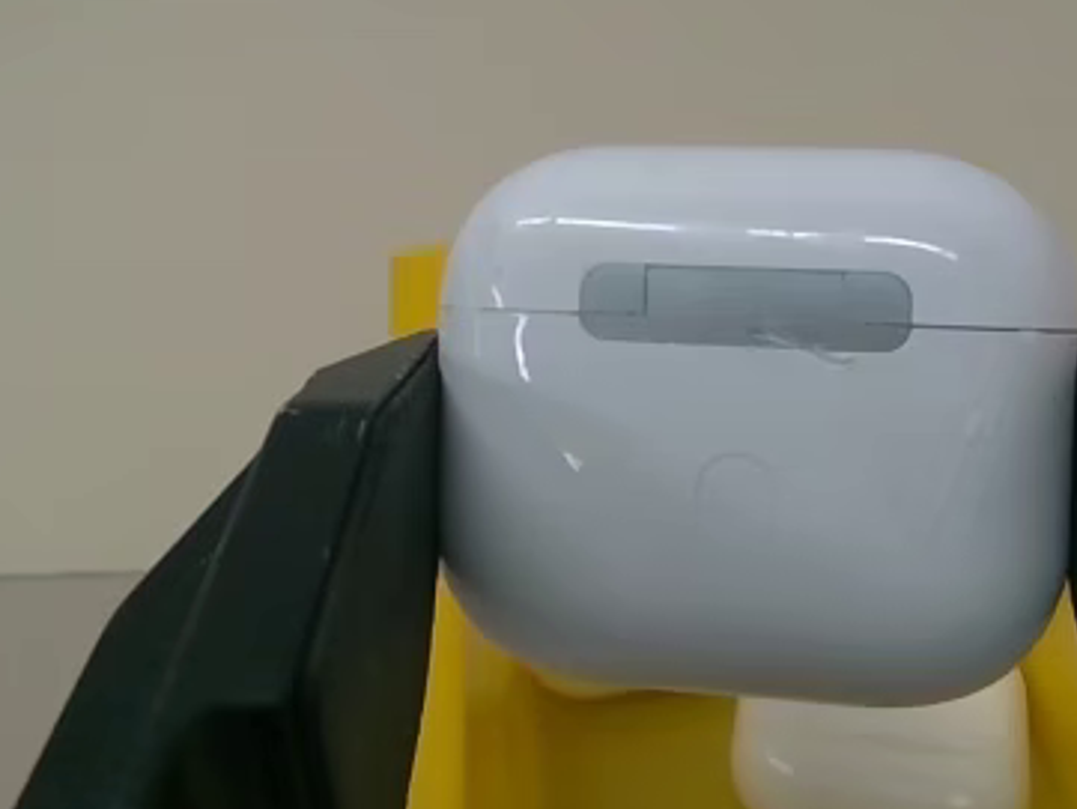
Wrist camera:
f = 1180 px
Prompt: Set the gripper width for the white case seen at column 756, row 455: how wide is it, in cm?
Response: In reality, the white case seen at column 756, row 455 is 4.7 centimetres wide.

